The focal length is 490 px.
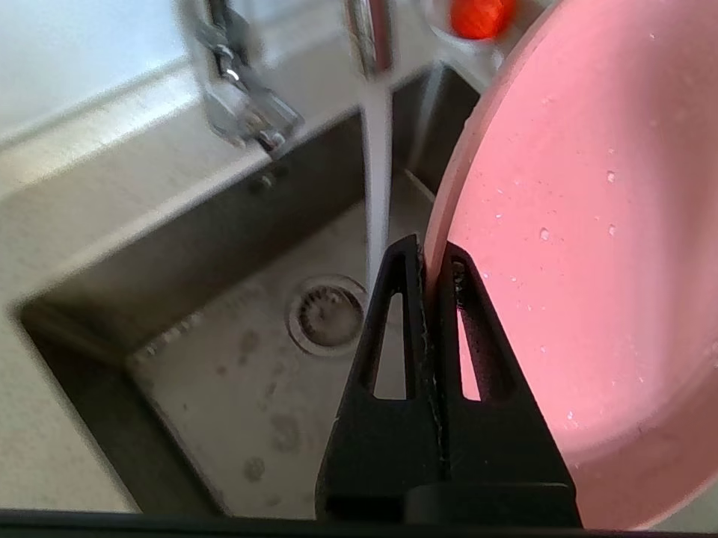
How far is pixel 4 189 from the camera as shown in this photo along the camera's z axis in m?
0.440

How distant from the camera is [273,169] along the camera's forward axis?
51.8 centimetres

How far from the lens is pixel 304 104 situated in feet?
1.715

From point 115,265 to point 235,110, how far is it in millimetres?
185

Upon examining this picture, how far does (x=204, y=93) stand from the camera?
45.9cm

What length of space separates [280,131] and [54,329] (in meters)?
0.280

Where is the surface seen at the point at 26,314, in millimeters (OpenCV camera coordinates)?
(-281, 38, 418)

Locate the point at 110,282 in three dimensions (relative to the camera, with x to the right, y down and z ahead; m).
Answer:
(-0.238, 0.013, 0.472)

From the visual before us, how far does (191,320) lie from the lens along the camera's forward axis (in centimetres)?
62.9

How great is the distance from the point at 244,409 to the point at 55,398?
0.249 meters

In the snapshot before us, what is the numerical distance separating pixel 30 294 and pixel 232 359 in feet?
0.839

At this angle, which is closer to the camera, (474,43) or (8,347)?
(8,347)

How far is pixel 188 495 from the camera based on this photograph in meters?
0.506

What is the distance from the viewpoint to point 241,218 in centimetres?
54.3

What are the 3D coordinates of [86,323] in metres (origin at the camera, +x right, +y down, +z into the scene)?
(-0.274, 0.055, 0.495)

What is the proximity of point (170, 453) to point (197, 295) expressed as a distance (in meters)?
0.184

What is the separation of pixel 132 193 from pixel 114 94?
3.59 inches

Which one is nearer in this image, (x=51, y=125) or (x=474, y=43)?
(x=51, y=125)

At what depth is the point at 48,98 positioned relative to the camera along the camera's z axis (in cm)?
42.0

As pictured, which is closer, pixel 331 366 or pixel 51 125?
pixel 51 125

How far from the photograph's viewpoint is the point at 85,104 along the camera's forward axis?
0.443 m
